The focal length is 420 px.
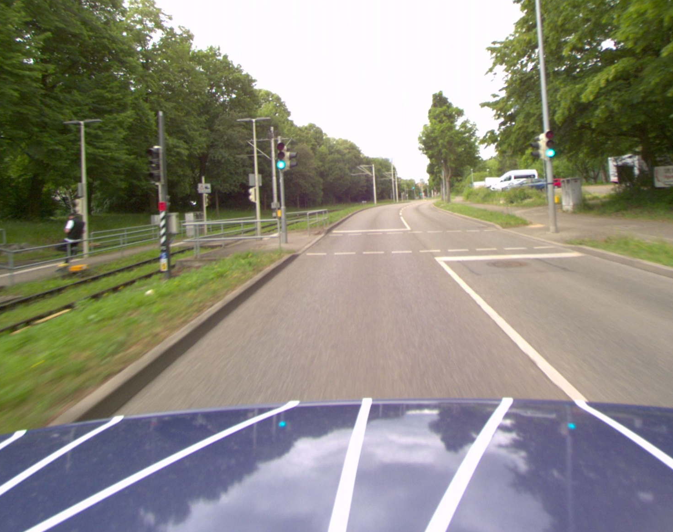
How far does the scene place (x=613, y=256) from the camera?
8.59 m

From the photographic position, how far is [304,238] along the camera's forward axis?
657 inches

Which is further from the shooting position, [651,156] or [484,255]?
[651,156]

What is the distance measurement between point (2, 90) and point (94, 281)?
1102 centimetres

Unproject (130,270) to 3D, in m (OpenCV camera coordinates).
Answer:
(-6.33, 0.04, 13.69)

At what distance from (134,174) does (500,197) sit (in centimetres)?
2805

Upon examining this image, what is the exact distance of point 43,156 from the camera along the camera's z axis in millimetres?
21925

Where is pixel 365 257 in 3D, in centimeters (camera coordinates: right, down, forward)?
(80, -24, 1085)

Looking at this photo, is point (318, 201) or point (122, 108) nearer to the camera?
point (122, 108)

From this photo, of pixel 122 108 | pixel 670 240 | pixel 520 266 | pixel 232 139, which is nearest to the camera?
pixel 520 266

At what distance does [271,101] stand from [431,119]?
123 ft

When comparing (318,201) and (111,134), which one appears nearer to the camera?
(111,134)

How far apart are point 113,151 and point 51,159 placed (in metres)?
4.01

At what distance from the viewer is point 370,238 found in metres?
15.5

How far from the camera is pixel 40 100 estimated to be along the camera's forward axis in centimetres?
2139

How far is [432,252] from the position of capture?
11.3m

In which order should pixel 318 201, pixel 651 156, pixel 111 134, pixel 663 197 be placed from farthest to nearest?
pixel 318 201, pixel 111 134, pixel 651 156, pixel 663 197

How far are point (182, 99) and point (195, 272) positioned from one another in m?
30.7

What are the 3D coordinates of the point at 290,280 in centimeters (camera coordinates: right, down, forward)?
(-85, 25, 834)

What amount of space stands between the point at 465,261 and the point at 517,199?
19.3 m

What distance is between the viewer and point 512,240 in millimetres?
13186

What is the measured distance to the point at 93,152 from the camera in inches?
891

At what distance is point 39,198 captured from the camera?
90.5 feet
